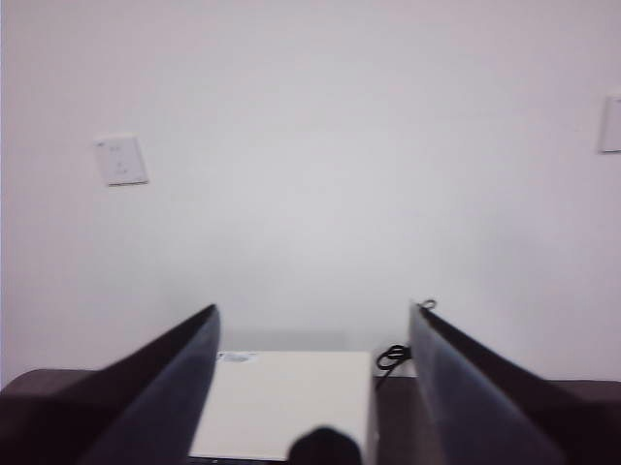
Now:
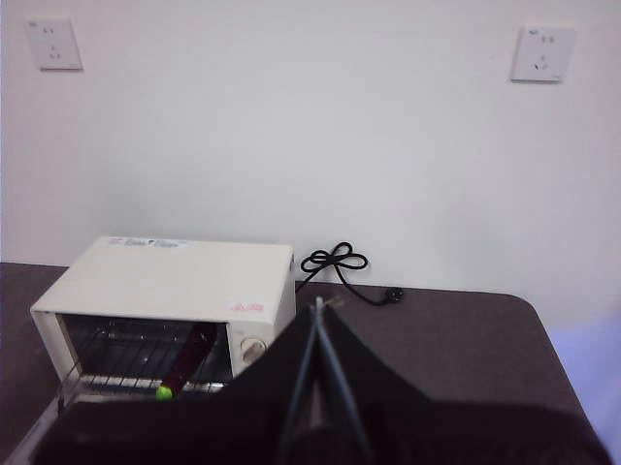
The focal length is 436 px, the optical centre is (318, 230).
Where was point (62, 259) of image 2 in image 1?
hidden
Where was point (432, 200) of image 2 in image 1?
[518, 283]
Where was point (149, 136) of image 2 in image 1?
[214, 239]
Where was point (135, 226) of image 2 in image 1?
hidden
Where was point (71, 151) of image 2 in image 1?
[138, 259]
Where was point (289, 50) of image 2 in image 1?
[350, 145]
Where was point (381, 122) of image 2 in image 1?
[454, 207]
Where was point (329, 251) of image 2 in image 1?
[406, 344]
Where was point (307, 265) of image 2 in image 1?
[383, 362]
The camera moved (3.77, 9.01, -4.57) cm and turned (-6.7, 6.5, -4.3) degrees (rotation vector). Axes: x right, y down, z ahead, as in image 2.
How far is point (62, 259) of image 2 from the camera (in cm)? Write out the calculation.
Match in image 1: hidden, so can't triangulate
Depth ≈ 106.7 cm
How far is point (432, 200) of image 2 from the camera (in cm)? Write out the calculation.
Match in image 1: (518, 283)
Lens distortion: small
Without the rotation = (518, 283) rotated by (6.7, -6.5, 4.3) degrees = (457, 243)
Parallax in y = 243 - 200 = 43 px
Pixels from centre = 243 - 230 = 13 px
Depth = (focal length · move down - pixels from centre · move ahead) / parallax = (436 · 9.01 - 13 · (-4.57)) / 43 = (3928.36 - (-59.41)) / 43 = 3987.77 / 43 = 92.7 cm
